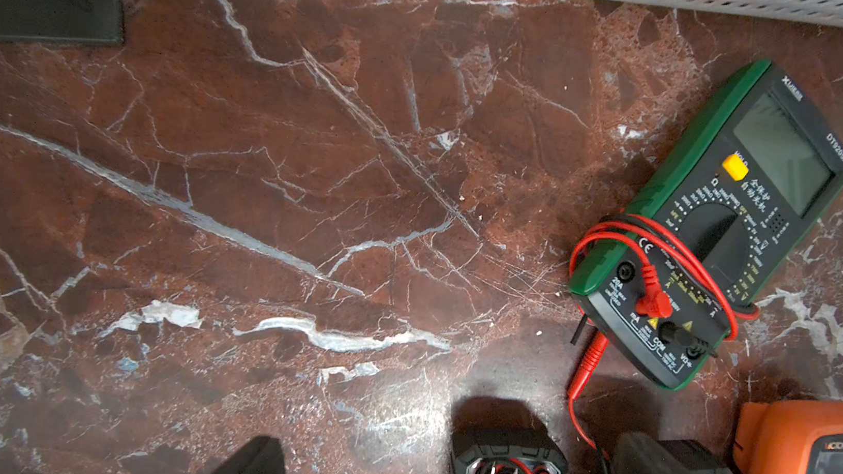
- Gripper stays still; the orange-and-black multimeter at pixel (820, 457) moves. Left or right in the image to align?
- left
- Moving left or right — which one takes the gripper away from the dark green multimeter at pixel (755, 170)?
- left
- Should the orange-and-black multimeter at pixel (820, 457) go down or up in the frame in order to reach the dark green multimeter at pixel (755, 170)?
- up
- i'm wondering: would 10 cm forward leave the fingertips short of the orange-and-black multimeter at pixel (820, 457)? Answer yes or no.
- no
